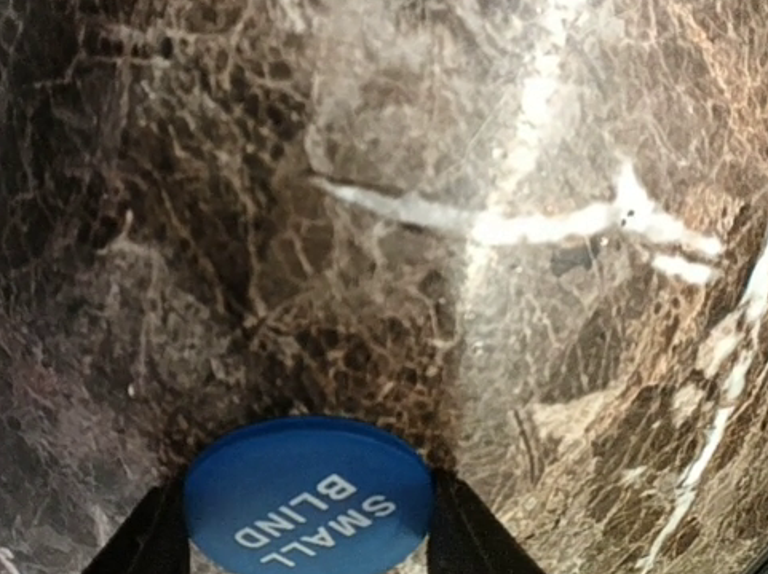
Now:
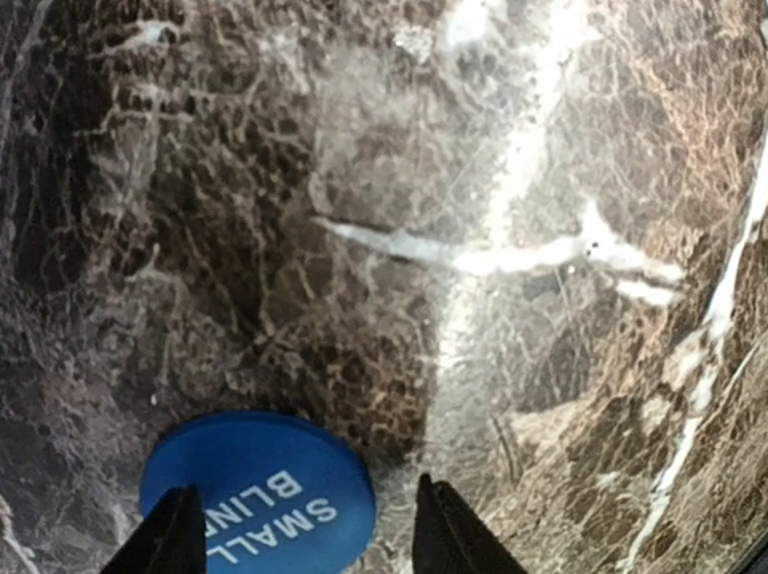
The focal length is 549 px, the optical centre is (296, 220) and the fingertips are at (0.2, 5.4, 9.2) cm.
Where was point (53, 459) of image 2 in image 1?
[25, 455]
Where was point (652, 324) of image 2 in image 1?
[688, 304]
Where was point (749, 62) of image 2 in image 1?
out of view
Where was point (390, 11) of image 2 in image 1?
out of view
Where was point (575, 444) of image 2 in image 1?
[601, 437]
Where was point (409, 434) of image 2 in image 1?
[420, 428]
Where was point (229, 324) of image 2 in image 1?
[213, 304]
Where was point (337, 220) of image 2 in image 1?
[339, 181]
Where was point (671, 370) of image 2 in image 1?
[705, 356]
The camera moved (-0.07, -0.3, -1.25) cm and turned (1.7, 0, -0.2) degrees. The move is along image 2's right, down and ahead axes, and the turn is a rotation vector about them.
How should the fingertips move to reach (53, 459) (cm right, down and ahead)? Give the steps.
In image 1: (25, 455)
Lens distortion: too large to triangulate
Depth ≈ 10.4 cm
Right of the camera ≈ -5.3 cm
Down from the camera ≈ 5.2 cm
Offset = (right, down, depth) - fingertips = (-5.3, 5.2, 10.4) - (0.2, 5.4, 9.2) = (-5.5, -0.2, 1.2) cm
Between the fingers? no
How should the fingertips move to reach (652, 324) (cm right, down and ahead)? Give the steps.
In image 1: (688, 304)
Lens distortion: too large to triangulate
Depth ≈ 9.2 cm
Right of the camera ≈ 7.0 cm
Down from the camera ≈ 2.1 cm
Offset = (right, down, depth) - fingertips = (7.0, 2.1, 9.2) - (0.2, 5.4, 9.2) = (6.8, -3.3, 0.0) cm
Between the fingers? no
